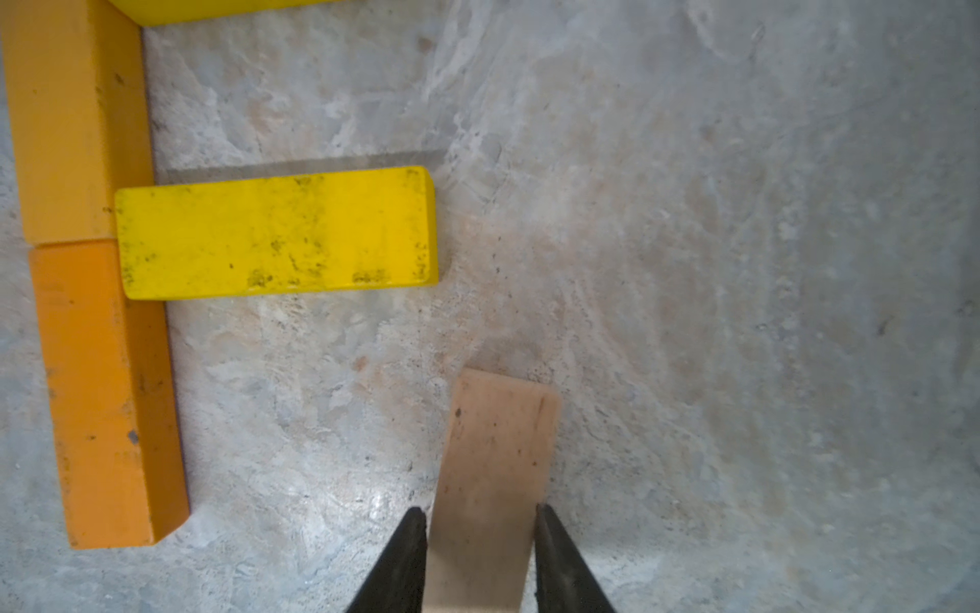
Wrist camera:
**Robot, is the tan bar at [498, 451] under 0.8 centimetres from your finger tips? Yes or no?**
No

